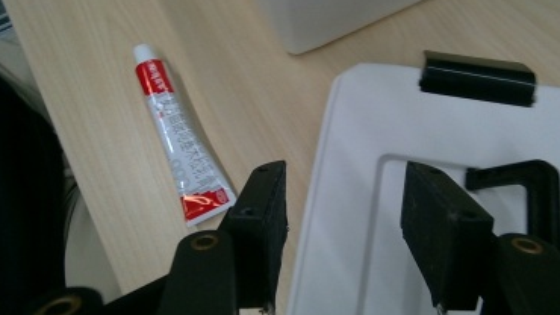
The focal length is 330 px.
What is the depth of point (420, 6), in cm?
25.4
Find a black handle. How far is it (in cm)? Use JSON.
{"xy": [522, 180], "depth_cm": 14.8}
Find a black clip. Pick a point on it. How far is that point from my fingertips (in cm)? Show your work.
Where the fingertips would meet: at (338, 181), depth: about 11.2 cm
Black clip: at (477, 77), depth: about 19.8 cm
Forward = object depth - fingertip depth = 19.8 - 11.2 = 8.6 cm
Right of the fingertips: about 9.1 cm
Down from the fingertips: about -5.7 cm
Distance = sqrt(forward^2 + right^2 + down^2) = sqrt(8.6^2 + 9.1^2 + (-5.7)^2) = 13.8 cm
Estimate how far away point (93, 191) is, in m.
0.225
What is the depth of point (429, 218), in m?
0.086
